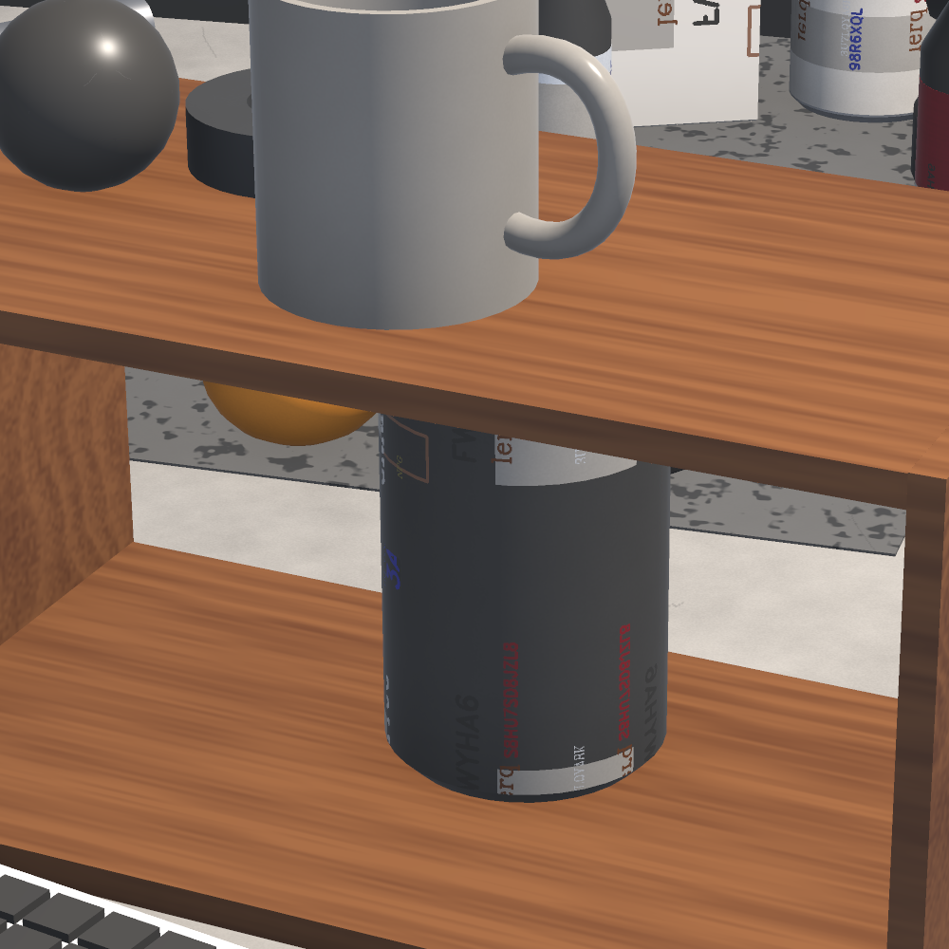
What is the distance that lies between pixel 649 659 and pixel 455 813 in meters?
0.07

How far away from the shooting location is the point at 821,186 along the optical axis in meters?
1.07

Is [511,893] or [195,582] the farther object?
[195,582]

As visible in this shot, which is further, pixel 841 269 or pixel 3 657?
pixel 3 657

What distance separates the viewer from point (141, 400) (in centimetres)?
137.9

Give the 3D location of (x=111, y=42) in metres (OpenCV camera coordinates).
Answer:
(-0.102, -0.122, 1.043)

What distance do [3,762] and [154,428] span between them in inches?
10.56

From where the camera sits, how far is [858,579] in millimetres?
1240

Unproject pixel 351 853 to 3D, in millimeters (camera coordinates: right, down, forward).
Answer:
(-35, 108, 1059)

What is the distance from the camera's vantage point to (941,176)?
1.48m

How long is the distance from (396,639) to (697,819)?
10.2 cm

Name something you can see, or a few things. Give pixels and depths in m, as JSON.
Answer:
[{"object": "ball", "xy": [84, 93], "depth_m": 1.039}]

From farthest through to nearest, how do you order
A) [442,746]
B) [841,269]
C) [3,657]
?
[3,657] → [442,746] → [841,269]

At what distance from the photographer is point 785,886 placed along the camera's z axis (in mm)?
1040

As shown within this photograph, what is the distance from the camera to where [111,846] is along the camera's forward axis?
106.3 centimetres

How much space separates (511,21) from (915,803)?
22.6 centimetres

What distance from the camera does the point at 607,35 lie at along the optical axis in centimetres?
153.1

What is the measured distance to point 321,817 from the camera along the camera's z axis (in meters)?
1.08
